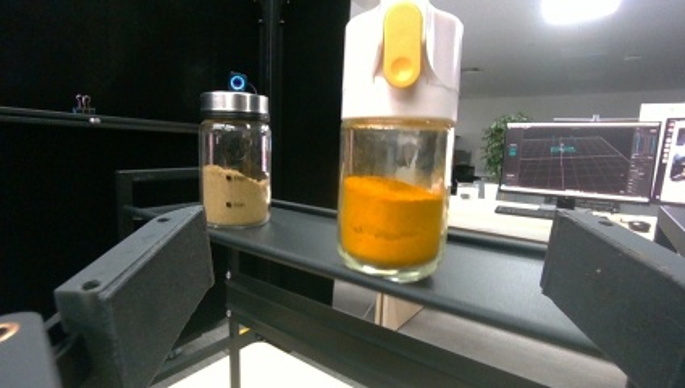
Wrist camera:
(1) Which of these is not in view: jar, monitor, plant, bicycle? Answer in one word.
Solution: Bicycle
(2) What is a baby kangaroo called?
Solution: A joey
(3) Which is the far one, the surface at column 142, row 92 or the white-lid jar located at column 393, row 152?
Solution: the surface at column 142, row 92
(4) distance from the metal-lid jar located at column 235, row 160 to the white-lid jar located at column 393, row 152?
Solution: about 0.141 m
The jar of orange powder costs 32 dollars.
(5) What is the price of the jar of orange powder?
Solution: 32 dollars
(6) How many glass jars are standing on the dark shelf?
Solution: There are two glass jars on the shelf.
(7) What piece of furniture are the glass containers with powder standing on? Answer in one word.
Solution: Shelf
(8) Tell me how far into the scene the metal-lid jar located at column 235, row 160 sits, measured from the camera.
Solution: about 0.254 m
